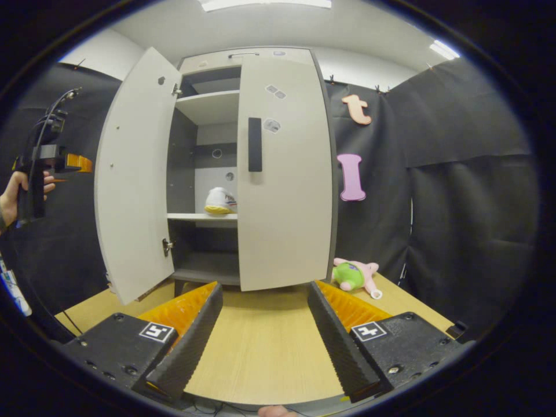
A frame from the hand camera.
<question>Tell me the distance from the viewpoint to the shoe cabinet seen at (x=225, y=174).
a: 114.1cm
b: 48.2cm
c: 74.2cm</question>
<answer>c: 74.2cm</answer>
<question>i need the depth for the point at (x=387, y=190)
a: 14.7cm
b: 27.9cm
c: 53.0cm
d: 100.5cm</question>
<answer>d: 100.5cm</answer>
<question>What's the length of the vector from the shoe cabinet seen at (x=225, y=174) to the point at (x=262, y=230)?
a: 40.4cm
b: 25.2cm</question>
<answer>a: 40.4cm</answer>
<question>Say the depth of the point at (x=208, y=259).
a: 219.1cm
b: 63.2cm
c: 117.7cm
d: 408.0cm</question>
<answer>b: 63.2cm</answer>
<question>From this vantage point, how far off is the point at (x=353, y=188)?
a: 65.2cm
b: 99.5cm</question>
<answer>b: 99.5cm</answer>
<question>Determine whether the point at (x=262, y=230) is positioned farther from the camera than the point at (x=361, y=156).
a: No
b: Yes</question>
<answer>a: No</answer>
